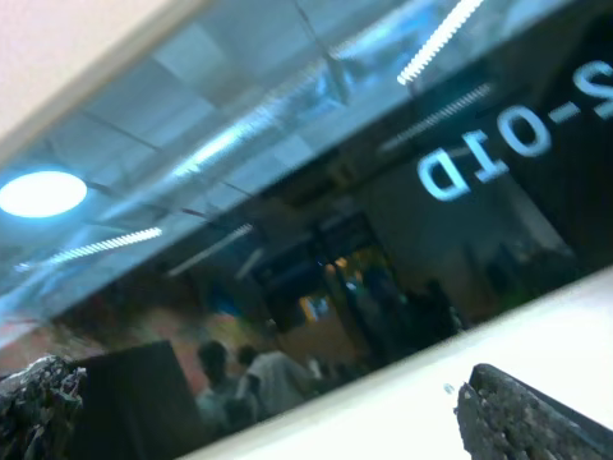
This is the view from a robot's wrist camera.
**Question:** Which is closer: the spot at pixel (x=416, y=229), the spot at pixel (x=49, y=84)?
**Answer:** The spot at pixel (x=416, y=229)

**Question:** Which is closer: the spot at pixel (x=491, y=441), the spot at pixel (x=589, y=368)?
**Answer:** The spot at pixel (x=491, y=441)

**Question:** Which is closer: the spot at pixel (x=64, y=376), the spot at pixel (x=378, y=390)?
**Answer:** The spot at pixel (x=64, y=376)

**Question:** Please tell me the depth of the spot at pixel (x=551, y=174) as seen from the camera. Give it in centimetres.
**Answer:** 74.0 cm

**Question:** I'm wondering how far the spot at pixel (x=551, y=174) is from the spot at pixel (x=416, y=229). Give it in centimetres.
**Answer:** 23.7 cm

